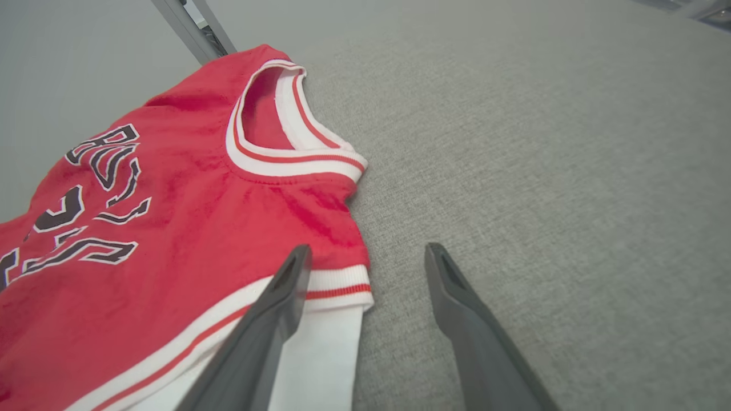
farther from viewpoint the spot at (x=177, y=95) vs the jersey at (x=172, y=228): The spot at (x=177, y=95)
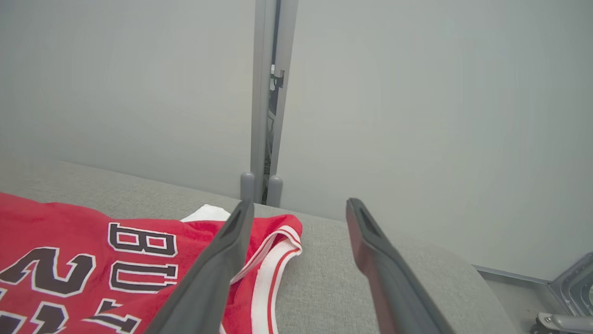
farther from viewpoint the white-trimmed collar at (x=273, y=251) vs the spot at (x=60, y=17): The spot at (x=60, y=17)
